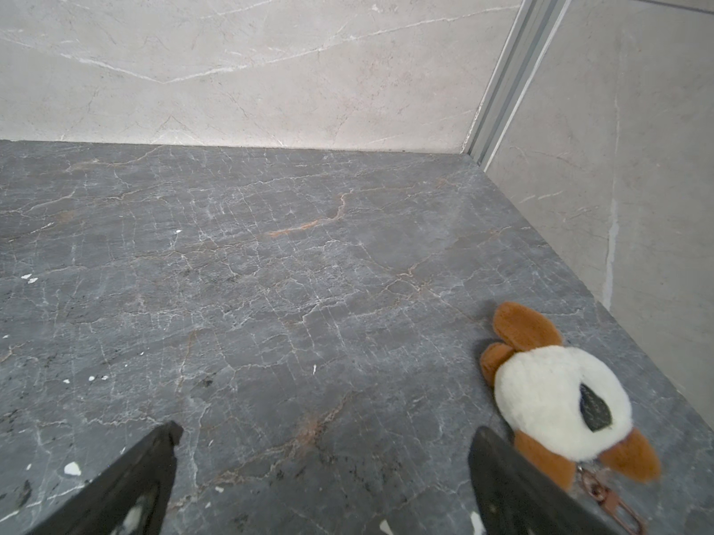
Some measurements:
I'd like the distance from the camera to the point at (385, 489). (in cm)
16.4

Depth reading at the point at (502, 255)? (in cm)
32.4

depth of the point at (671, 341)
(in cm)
30.7

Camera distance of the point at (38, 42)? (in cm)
29.9

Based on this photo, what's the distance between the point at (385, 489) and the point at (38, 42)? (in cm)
51.8

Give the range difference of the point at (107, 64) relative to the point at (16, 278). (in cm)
12.2

